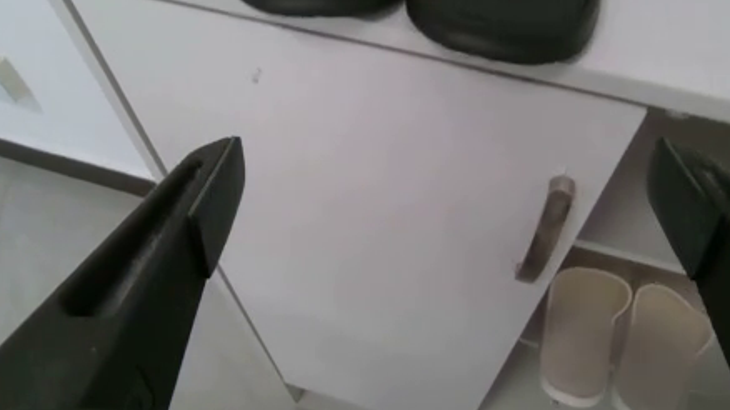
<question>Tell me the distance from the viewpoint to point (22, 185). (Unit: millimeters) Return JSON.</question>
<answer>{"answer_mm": 1207}</answer>
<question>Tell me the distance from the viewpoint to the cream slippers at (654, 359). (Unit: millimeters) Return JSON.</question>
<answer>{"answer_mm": 609}</answer>
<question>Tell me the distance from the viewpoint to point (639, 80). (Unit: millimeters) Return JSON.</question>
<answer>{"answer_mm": 214}</answer>
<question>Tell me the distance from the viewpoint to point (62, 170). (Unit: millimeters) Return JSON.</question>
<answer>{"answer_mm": 1184}</answer>
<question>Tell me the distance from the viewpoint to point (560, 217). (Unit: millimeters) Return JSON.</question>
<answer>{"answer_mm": 285}</answer>
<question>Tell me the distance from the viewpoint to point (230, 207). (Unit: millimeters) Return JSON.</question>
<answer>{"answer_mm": 124}</answer>
